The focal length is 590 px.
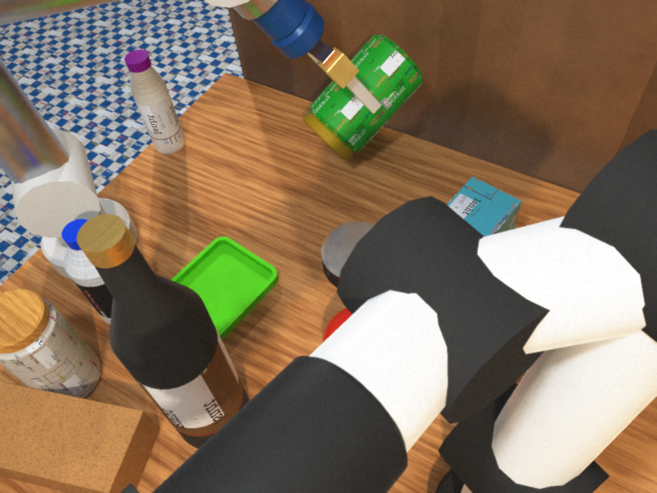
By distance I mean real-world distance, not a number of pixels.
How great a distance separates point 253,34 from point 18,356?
604 millimetres

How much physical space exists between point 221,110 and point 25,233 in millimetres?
1402

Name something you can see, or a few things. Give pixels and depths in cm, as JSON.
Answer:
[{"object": "bottle", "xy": [163, 335], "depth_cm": 42.0}, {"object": "jar", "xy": [349, 112], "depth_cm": 70.7}, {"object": "tray", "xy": [228, 282], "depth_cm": 69.4}]

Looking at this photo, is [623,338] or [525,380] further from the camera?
[525,380]

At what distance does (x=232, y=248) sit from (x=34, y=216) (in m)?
0.221

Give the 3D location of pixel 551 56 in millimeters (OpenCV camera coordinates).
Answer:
(258, -220, 679)

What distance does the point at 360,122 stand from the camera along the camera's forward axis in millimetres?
713

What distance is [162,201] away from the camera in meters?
0.784

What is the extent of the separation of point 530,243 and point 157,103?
2.098ft

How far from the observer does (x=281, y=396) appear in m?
0.215

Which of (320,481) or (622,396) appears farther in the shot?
(622,396)

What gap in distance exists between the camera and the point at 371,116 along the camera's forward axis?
714 mm

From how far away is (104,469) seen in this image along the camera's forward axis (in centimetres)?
52.3

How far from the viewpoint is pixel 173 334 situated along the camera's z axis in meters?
0.424

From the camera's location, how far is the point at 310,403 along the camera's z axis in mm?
209

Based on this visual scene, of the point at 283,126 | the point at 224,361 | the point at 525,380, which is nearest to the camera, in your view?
the point at 525,380

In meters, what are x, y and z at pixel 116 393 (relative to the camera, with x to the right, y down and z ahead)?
(-0.226, 0.156, 0.623)

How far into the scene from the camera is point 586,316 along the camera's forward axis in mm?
232
